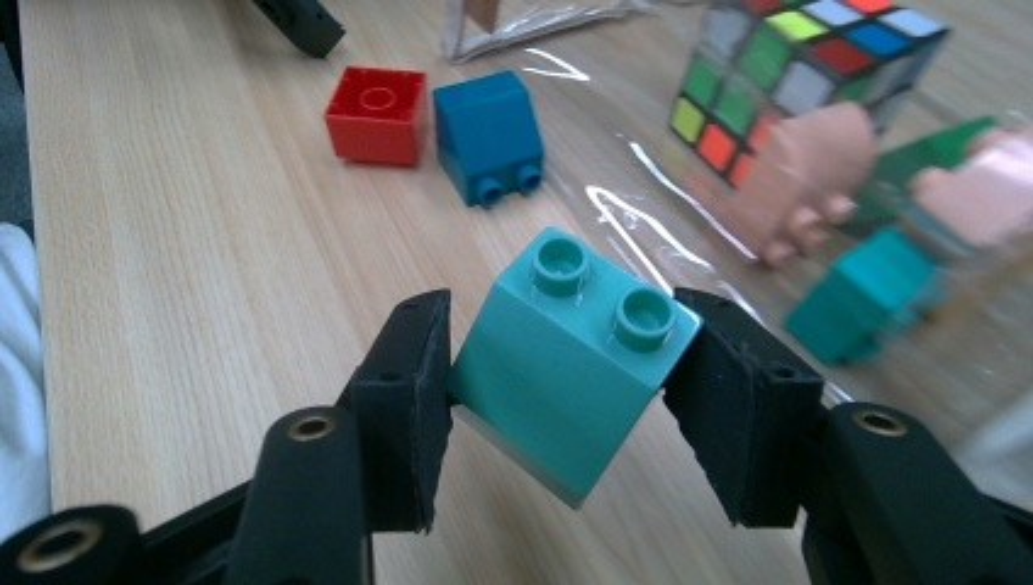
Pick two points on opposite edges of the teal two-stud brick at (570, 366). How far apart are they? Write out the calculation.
Actual size ~ 2.9 cm
Endpoints: (483, 306), (640, 414)
Size in the image = sqrt((640 - 483)**2 + (414 - 306)**2) = 191 px
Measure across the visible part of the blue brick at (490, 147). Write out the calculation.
Actual size ~ 4.2 cm
Endpoints: (473, 78), (502, 197)
Size in the image = sqrt((502 - 473)**2 + (197 - 78)**2) = 122 px
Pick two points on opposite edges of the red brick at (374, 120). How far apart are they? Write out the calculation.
Actual size ~ 3.6 cm
Endpoints: (371, 161), (379, 69)
Size in the image = sqrt((379 - 371)**2 + (161 - 69)**2) = 92 px
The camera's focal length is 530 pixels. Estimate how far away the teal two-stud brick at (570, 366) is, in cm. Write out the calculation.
Depth = focal length * actual size / size in the image = 530 * 2.9 / 191 = 8.0 cm
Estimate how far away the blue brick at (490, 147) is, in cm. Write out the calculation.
Depth = focal length * actual size / size in the image = 530 * 4.2 / 122 = 18.2 cm
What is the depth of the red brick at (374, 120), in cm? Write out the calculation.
Depth = focal length * actual size / size in the image = 530 * 3.6 / 92 = 20.7 cm
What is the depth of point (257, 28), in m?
0.255
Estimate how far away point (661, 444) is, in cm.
14.8
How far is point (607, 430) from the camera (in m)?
0.076
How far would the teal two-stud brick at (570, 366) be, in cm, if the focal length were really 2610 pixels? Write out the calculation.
Depth = focal length * actual size / size in the image = 2610 * 2.9 / 191 = 39.6 cm
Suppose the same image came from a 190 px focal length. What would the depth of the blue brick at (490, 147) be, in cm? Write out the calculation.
Depth = focal length * actual size / size in the image = 190 * 4.2 / 122 = 6.5 cm
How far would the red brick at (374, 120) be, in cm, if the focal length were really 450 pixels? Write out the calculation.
Depth = focal length * actual size / size in the image = 450 * 3.6 / 92 = 17.6 cm
